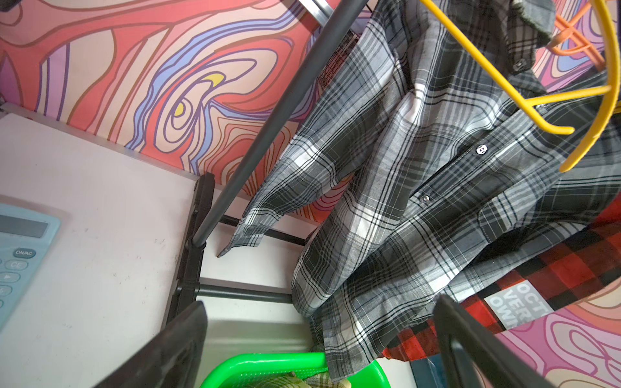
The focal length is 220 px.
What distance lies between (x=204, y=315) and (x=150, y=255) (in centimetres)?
39.1

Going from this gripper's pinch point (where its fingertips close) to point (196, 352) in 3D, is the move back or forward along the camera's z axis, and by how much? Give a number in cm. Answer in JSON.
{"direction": "back", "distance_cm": 1.9}

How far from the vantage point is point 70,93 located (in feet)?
1.345

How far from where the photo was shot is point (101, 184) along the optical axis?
0.403 meters

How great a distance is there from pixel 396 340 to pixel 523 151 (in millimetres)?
387

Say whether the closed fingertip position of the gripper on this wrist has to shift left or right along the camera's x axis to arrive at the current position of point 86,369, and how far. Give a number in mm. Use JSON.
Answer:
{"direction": "left", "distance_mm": 276}

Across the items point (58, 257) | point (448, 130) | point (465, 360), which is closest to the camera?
point (465, 360)

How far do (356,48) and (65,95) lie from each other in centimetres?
54.2

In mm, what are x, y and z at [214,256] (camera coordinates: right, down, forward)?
(-207, 131, 462)

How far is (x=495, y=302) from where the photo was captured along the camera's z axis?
1.150ft

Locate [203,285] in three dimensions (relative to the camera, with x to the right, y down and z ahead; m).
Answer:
(-0.192, 0.157, 0.383)

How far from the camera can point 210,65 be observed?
1.427ft

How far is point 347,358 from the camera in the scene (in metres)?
0.363

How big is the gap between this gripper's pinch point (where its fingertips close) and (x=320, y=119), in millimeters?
285

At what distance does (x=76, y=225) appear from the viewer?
342 mm

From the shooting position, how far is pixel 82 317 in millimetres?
289

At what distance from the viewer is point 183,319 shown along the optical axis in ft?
0.240

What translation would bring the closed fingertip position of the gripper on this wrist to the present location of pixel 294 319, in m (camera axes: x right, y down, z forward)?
(-0.039, 0.222, 0.395)

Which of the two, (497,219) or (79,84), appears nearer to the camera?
(497,219)

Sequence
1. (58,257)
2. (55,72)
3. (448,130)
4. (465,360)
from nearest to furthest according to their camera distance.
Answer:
(465,360) → (448,130) → (58,257) → (55,72)

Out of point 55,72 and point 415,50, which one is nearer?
point 415,50

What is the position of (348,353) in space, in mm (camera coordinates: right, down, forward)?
(63, 256, 365)

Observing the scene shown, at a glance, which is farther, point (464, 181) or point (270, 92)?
point (270, 92)

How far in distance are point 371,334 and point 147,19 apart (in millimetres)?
624

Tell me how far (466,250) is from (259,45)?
1.608 ft

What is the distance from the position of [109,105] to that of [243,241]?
0.375 m

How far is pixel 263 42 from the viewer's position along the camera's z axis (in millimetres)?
430
